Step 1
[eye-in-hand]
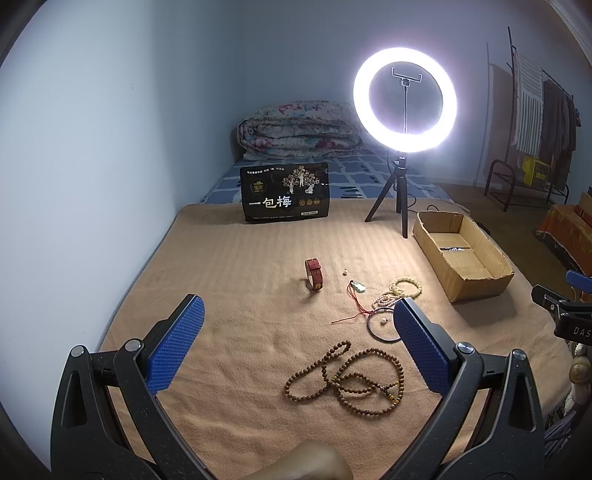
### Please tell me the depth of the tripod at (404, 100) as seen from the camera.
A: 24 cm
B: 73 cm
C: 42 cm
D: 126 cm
C: 42 cm

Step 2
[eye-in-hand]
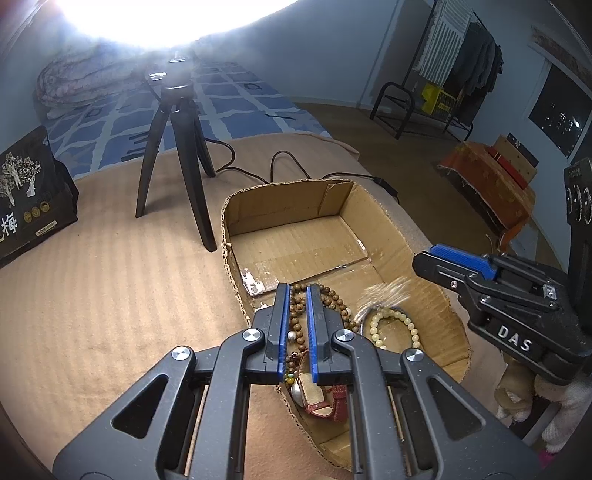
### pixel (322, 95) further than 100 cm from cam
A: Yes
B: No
A: Yes

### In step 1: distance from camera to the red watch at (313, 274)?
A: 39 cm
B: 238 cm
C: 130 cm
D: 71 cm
A: 39 cm

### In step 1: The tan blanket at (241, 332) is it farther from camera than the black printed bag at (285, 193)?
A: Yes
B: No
B: No

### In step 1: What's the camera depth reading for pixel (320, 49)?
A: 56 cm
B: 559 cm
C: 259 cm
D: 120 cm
D: 120 cm

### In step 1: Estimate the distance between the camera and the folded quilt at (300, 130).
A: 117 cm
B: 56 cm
A: 117 cm

